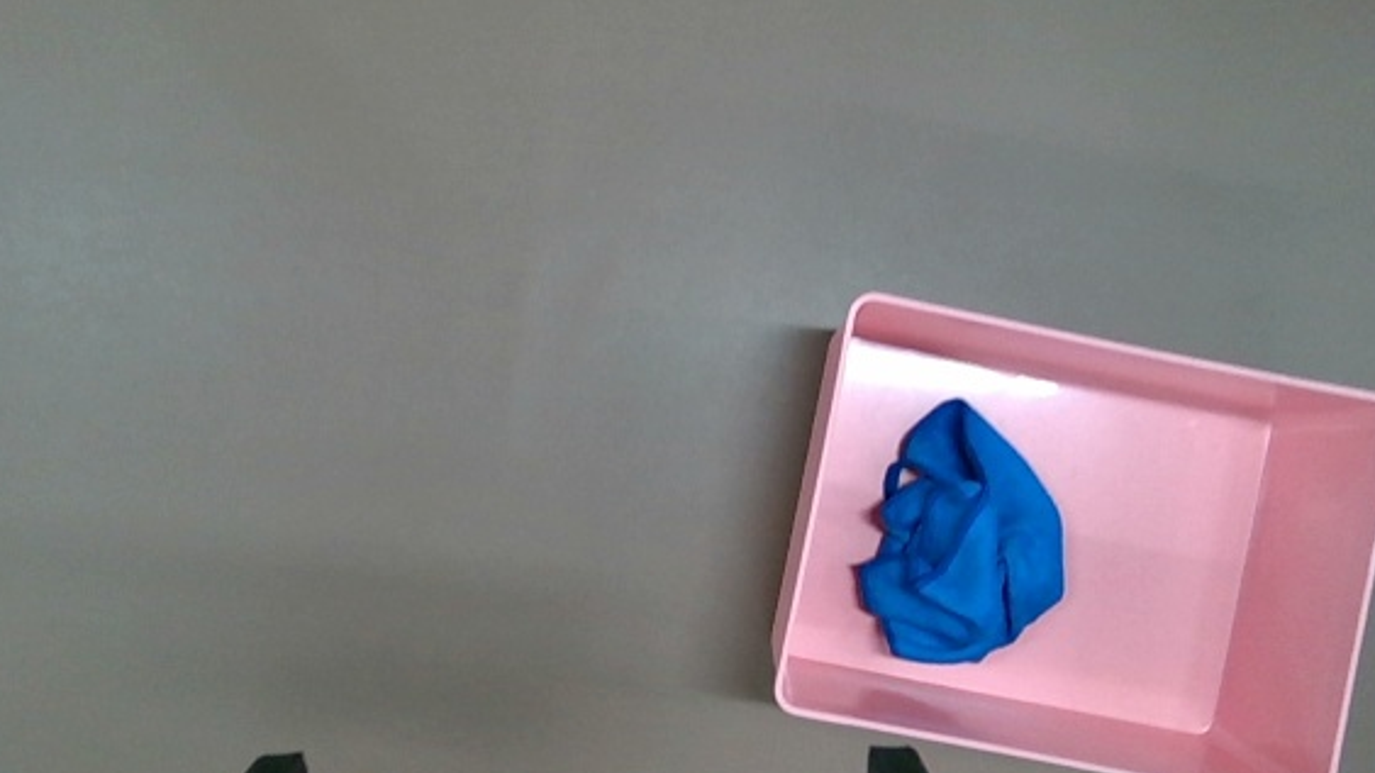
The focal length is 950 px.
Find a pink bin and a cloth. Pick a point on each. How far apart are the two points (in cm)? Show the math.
Pink bin: pixel (1217, 491), depth ≈ 62.9 cm
Cloth: pixel (964, 576), depth ≈ 58.1 cm
Difference across the image ≈ 19.4 cm
Depth difference = 62.9 - 58.1 = 4.8 cm
Straight-line distance = √(difference across the image² + depth difference²) = √(19.4² + 4.8²) = 20.0 cm
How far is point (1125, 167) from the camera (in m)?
0.63
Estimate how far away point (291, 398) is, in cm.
63.5
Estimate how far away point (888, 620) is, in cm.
61.1
